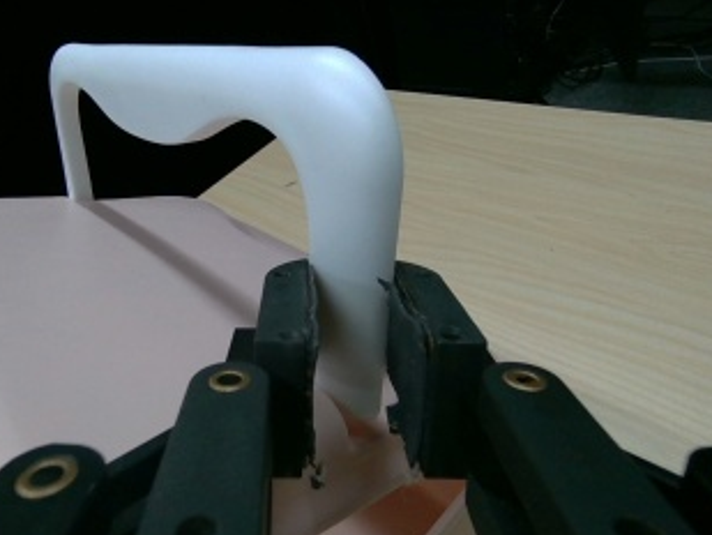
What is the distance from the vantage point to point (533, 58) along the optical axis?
69.94 inches

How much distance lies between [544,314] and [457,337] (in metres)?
0.306

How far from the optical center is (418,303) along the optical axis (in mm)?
90

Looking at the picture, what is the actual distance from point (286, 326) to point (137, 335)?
8.4cm

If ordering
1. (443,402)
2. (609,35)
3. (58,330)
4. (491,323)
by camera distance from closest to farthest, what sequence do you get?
(443,402) → (58,330) → (491,323) → (609,35)

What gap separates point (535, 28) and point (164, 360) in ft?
6.485

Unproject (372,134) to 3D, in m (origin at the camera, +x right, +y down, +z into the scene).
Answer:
(0.003, -0.022, 0.085)

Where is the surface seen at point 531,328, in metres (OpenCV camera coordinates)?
(0.119, 0.042, 0.356)

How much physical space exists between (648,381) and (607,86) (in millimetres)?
1712

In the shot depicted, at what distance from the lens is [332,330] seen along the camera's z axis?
4.20 inches

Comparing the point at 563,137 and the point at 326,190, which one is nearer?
the point at 326,190

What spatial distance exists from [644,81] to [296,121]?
1.955 meters

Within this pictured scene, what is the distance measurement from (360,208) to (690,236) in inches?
14.80

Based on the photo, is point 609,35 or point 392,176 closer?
point 392,176

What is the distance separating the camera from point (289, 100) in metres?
0.088

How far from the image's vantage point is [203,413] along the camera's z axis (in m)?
0.062

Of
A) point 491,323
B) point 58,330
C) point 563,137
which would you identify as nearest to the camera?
point 58,330

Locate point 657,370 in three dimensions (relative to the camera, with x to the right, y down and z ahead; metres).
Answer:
(0.177, 0.061, 0.314)

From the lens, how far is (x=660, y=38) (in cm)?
184.2

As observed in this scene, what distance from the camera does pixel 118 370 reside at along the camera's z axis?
0.121 metres

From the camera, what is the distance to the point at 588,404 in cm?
30.8

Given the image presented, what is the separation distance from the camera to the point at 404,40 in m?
1.535

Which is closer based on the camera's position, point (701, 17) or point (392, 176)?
point (392, 176)
